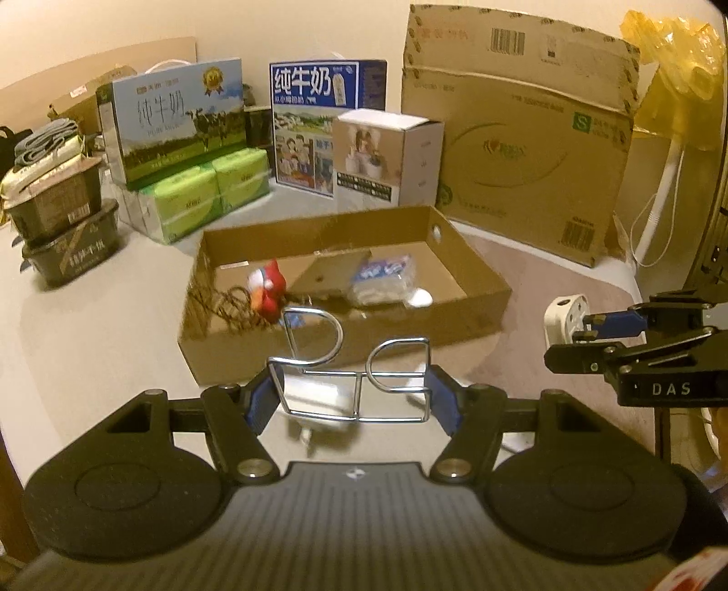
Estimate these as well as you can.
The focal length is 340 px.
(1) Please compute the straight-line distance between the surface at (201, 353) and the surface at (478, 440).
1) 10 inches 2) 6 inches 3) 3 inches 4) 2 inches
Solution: 1)
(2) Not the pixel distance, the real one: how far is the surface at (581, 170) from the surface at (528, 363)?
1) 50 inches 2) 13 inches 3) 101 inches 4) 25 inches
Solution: 2)
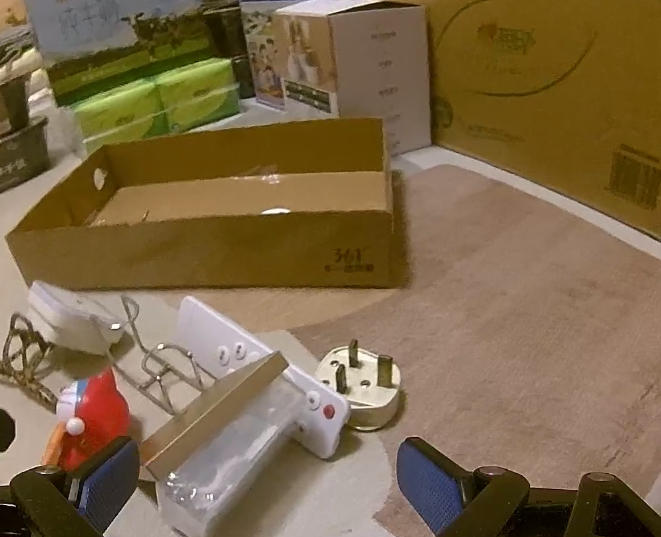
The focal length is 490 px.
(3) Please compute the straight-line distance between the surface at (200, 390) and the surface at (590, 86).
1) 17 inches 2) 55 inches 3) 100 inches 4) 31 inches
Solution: 1)
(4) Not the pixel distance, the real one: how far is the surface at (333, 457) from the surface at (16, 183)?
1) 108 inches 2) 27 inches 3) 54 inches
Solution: 2)
